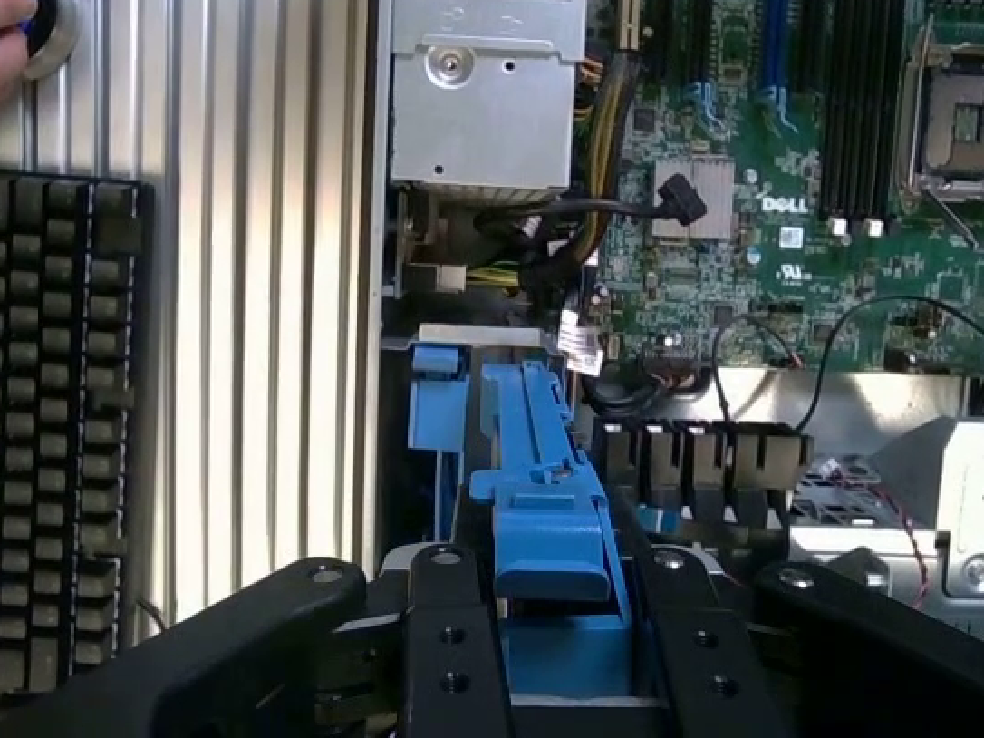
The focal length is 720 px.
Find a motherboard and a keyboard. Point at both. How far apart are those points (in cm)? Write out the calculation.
Motherboard: at (856, 48), depth ~ 39.1 cm
Keyboard: at (26, 265), depth ~ 37.8 cm
Gap across the image ~ 46.7 cm
Depth gap = 39.1 - 37.8 = 1.3 cm
Total distance = sqrt(gap across the image**2 + depth gap**2) = sqrt(46.7**2 + 1.3**2) = 46.7 cm
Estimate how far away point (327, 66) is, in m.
0.406
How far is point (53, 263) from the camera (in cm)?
37.6
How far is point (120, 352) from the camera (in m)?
0.389
